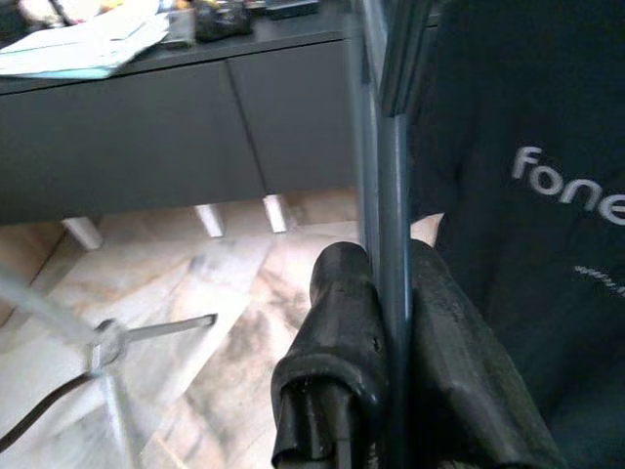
**I need to know which is nearer the camera, pixel (479, 139) or pixel (80, 209).**
Pixel (479, 139)

**In the actual world, pixel (80, 209) is how far from pixel (78, 174)?**
Roughly 116 mm

**Ranking pixel (100, 32) and pixel (106, 367) by distance from the camera, which comes out farther?**
Pixel (100, 32)

